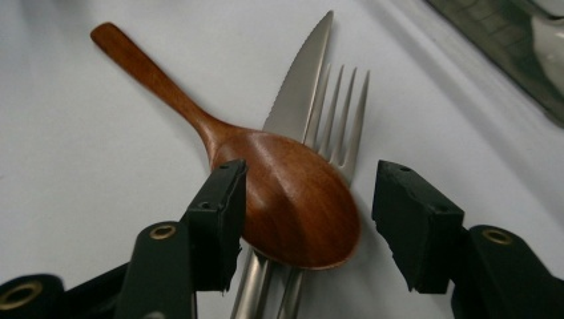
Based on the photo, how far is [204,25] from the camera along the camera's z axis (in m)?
0.168

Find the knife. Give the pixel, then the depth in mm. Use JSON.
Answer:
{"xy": [299, 85], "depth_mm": 139}

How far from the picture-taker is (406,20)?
0.511ft

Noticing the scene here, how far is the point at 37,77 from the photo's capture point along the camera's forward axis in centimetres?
16.4

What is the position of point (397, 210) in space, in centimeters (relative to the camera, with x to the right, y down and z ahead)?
(3.2, 1.4, 8.0)

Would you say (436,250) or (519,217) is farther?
(519,217)

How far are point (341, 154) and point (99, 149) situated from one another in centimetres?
11.7

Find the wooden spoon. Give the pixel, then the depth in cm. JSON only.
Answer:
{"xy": [266, 185], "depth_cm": 9.3}

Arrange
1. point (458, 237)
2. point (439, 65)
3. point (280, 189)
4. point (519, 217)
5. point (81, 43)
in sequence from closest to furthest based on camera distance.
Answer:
point (458, 237) < point (280, 189) < point (519, 217) < point (439, 65) < point (81, 43)

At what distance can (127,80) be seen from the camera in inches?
6.20

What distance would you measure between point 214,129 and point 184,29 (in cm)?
8.0

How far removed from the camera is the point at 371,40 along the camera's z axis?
15.3 cm

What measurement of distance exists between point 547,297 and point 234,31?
16.7 cm

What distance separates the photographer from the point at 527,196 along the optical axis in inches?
4.54

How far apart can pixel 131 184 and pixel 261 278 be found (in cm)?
7.4

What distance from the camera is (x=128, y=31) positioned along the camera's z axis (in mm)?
172

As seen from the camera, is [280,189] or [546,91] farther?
[546,91]

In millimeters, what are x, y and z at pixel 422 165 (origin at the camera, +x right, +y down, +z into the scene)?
(60, 3, 124)

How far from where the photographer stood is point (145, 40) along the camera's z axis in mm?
168
